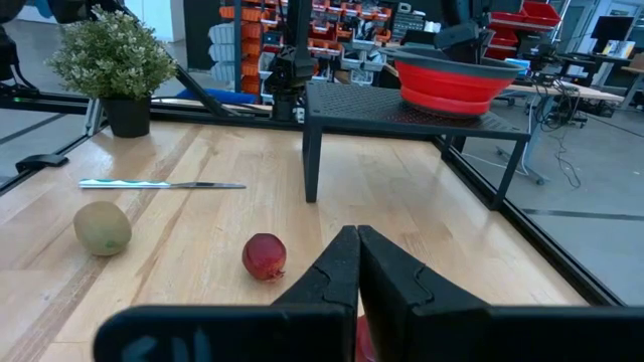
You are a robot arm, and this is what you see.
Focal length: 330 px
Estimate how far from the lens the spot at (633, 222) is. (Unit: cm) Somewhere near 228.2 centimetres.
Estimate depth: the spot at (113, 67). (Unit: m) Approximately 0.515 metres.
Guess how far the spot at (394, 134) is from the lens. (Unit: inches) Around 31.3 inches.
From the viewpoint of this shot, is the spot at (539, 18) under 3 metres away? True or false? False.
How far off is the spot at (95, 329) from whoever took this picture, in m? It's roughly 0.276 metres from the lens.
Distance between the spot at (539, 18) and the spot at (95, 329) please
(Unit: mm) Around 5326 millimetres.
